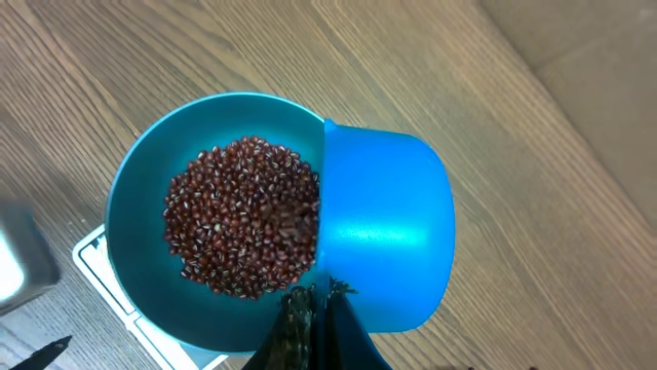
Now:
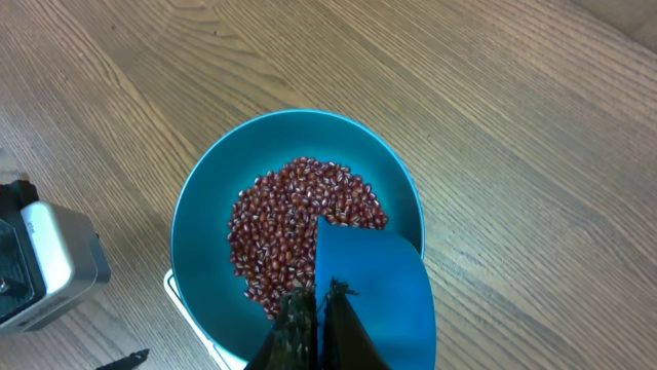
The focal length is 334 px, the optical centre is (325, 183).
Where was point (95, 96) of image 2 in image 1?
out of view
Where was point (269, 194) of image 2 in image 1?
[214, 172]
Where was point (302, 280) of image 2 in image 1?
[245, 260]
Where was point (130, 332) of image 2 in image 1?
[22, 308]
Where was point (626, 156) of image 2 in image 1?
[514, 170]
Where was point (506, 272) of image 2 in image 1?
hidden
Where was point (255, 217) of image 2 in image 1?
[196, 194]
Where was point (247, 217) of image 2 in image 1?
[188, 193]
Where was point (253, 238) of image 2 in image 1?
[192, 216]
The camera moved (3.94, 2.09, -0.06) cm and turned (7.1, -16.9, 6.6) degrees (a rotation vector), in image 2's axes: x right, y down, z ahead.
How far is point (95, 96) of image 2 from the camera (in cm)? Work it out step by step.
In image 1: out of view, so can't triangulate
Estimated depth ≈ 38.2 cm
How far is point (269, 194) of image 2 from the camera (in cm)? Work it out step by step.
In image 1: (214, 172)
Lens distortion: small
Without the rotation = (214, 172) rotated by (-7.1, 16.9, -6.6) degrees = (318, 220)
Parallax in x = 318 - 269 = 49 px
Pixels from centre = 318 - 325 = -7 px
Depth = (focal length × move right - pixels from centre × move ahead) / parallax = (334 × 3.94 - (-7) × (-0.06)) / 49 = (1315.96 - 0.42) / 49 = 1315.54 / 49 = 26.8 cm
